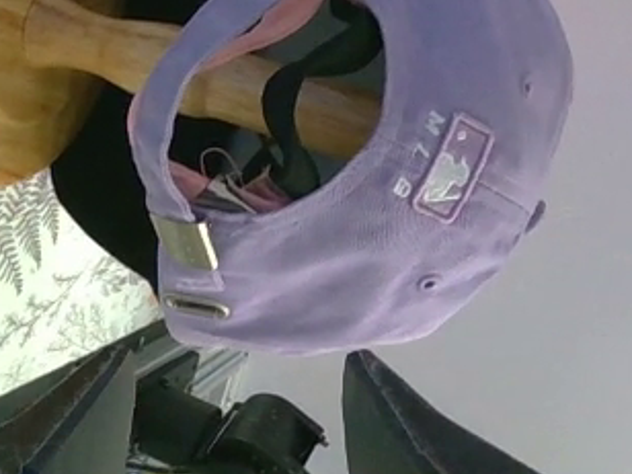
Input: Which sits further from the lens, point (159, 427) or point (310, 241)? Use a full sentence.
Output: When point (310, 241) and point (159, 427) are compared by camera distance, the farther is point (159, 427).
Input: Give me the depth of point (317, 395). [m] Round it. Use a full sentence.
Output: Measured from the camera, point (317, 395) is 0.99 meters away.
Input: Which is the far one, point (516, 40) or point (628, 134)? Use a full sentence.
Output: Between point (516, 40) and point (628, 134), the object deeper in the scene is point (628, 134).
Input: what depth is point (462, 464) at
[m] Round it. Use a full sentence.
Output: In camera coordinates, point (462, 464) has a depth of 0.09 meters.
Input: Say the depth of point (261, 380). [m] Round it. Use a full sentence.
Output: Point (261, 380) appears at a camera distance of 1.00 meters.
